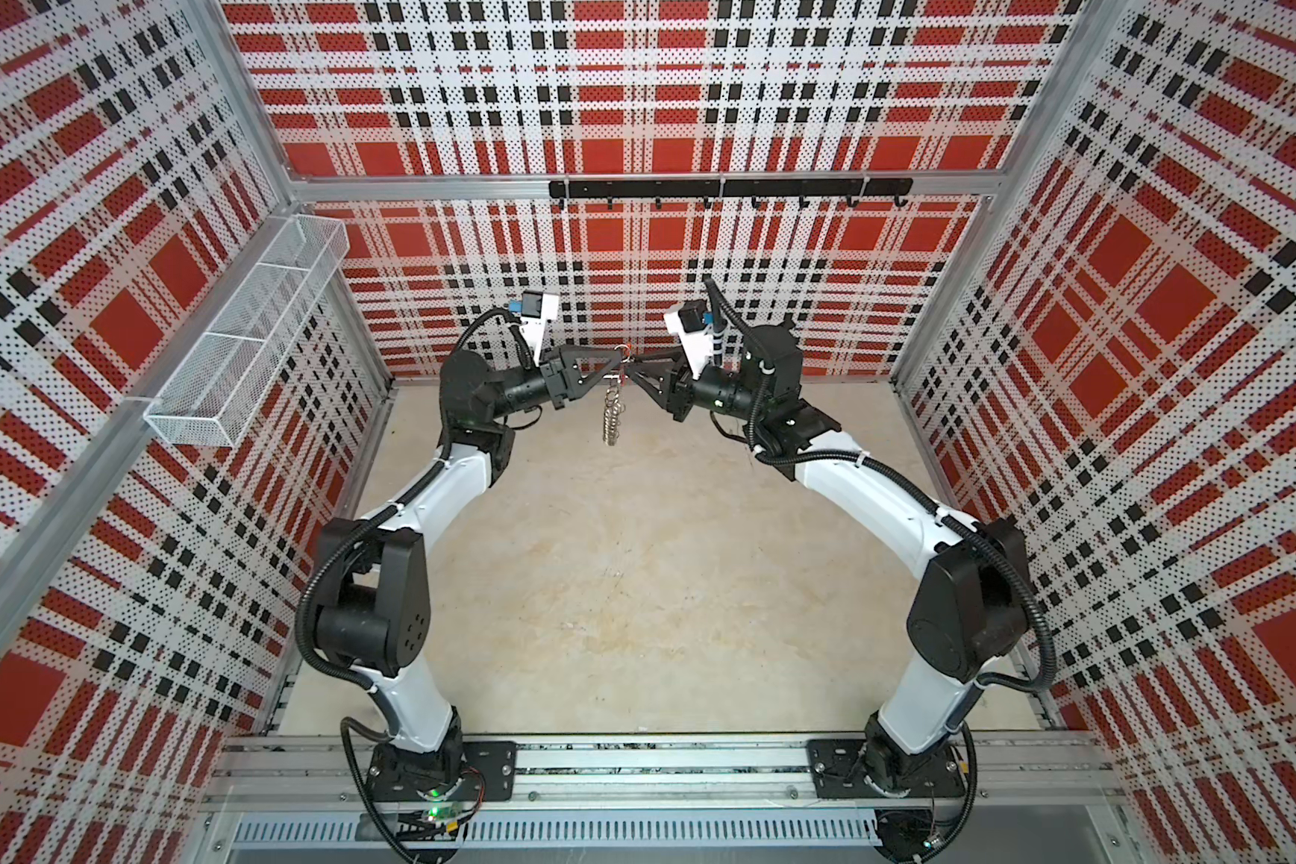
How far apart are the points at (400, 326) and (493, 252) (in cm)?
29.3
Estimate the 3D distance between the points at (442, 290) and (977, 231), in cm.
101.0
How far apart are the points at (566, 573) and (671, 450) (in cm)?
33.4
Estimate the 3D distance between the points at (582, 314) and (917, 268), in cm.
67.9
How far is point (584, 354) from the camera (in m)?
0.706
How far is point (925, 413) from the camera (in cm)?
119.9
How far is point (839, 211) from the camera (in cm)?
98.6
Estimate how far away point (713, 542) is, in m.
1.016
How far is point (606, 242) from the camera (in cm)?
103.9
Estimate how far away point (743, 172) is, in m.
0.924
